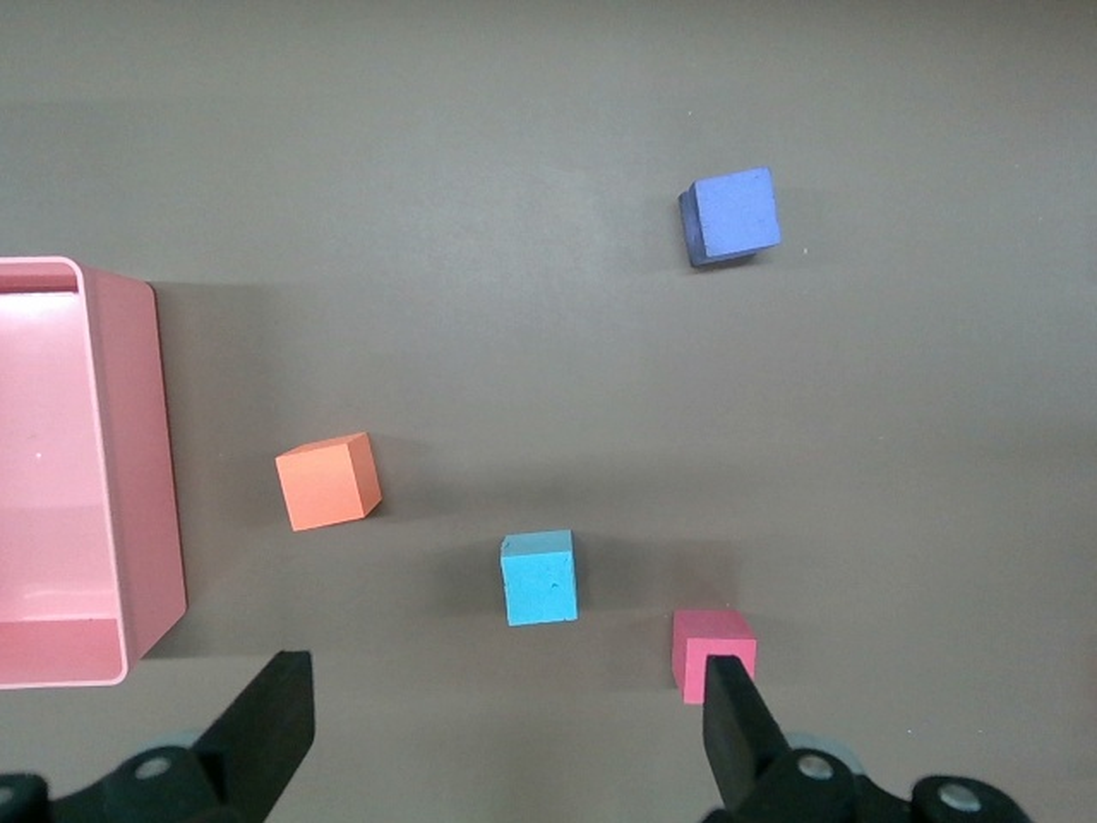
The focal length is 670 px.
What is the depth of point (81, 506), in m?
0.586
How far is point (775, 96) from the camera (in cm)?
55.2
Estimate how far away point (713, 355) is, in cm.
58.0
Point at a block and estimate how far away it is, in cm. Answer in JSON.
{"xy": [329, 475], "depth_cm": 52.8}
